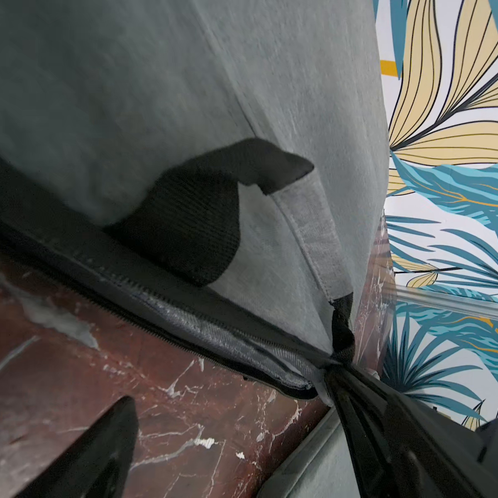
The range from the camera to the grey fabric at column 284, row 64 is 0.15 m.
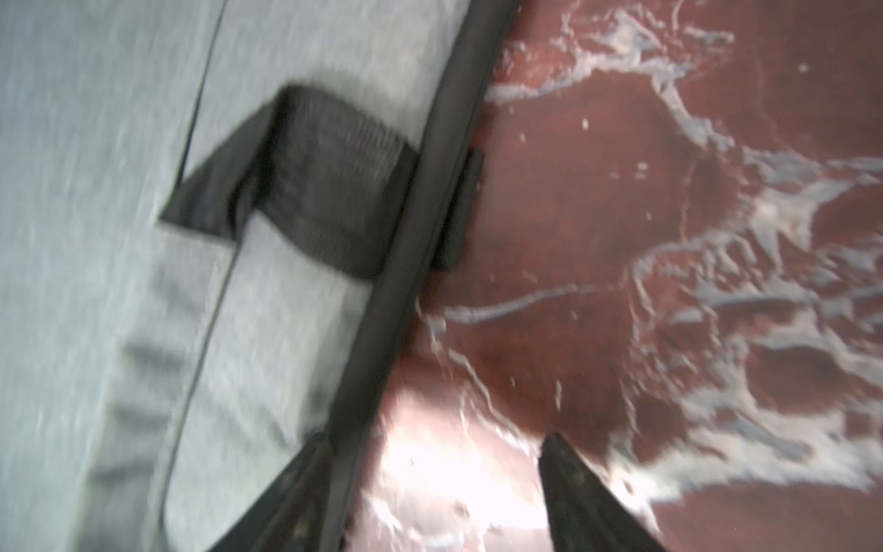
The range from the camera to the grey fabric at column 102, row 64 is 0.10 m.
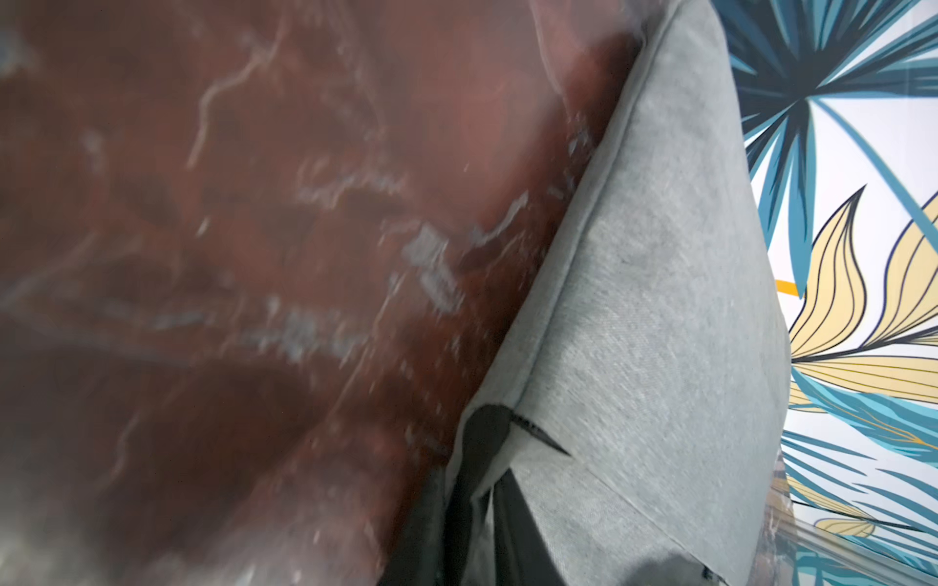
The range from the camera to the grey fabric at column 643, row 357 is 0.13 m.
